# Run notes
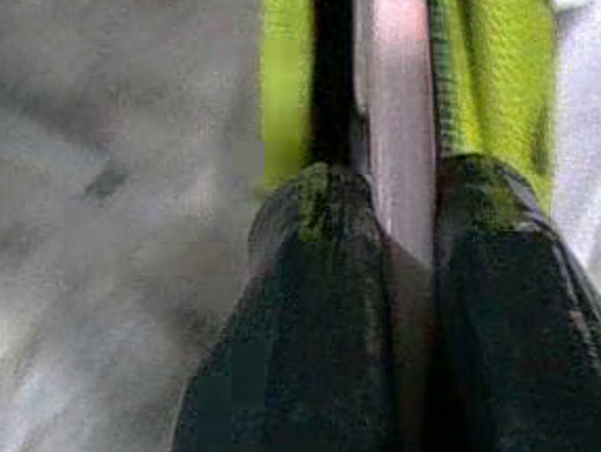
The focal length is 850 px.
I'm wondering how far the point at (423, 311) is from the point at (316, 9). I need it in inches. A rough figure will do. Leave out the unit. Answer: 2
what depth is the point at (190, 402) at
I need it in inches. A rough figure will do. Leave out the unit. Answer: 3
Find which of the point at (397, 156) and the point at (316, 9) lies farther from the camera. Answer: point at (316, 9)
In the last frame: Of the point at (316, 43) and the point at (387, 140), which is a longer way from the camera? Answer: point at (316, 43)
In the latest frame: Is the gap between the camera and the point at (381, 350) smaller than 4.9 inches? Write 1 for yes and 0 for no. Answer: 1
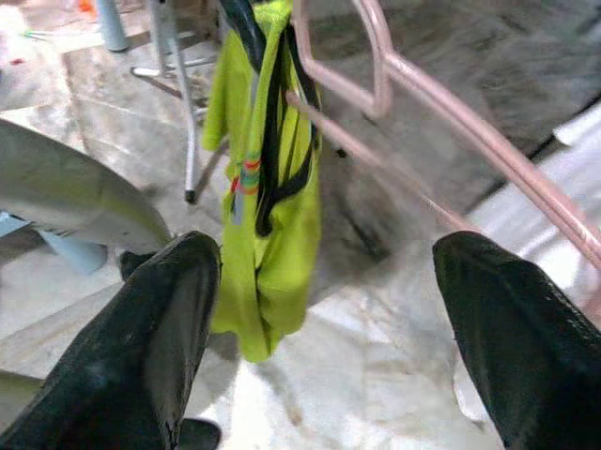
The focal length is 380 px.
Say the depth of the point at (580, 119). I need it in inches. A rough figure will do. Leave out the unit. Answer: 26
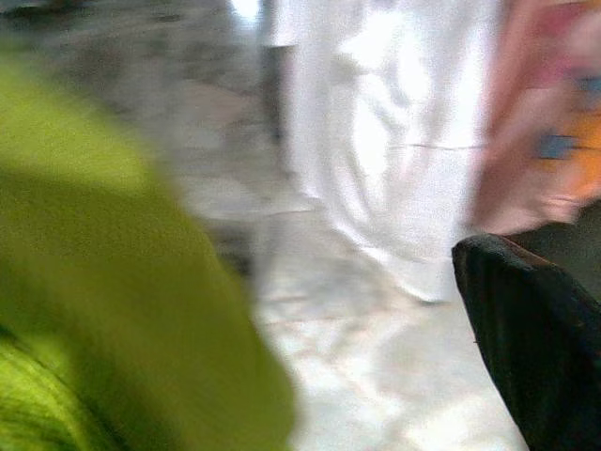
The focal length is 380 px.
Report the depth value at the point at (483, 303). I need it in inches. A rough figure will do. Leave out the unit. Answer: 3
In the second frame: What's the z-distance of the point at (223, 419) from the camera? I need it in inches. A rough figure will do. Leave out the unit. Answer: 32
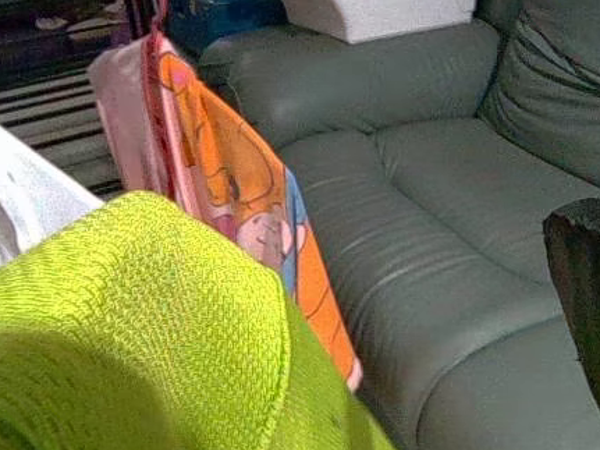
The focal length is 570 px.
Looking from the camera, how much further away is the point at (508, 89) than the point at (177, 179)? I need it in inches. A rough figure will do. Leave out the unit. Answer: 17
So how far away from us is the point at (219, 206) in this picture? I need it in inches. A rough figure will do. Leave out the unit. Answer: 24
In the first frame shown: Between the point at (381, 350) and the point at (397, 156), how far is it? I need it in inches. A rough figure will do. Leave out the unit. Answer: 1
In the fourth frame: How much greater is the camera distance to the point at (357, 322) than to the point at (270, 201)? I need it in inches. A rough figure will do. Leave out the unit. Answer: 8
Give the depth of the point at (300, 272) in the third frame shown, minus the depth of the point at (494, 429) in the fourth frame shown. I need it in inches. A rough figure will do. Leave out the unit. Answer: 11
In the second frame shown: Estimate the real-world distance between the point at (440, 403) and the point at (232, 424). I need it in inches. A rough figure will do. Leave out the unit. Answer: 19
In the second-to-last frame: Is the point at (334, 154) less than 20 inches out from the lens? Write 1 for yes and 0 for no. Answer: 0
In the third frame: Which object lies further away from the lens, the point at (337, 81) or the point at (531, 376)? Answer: point at (337, 81)
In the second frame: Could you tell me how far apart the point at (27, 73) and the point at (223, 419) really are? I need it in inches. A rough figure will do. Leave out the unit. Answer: 48
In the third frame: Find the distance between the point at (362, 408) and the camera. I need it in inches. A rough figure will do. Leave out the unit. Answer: 29
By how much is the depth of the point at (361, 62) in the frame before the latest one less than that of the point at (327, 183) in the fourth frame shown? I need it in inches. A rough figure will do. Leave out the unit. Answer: 17
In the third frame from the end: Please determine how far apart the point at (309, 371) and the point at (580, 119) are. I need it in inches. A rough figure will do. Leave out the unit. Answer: 29
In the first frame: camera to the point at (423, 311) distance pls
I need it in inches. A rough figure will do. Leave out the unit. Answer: 3
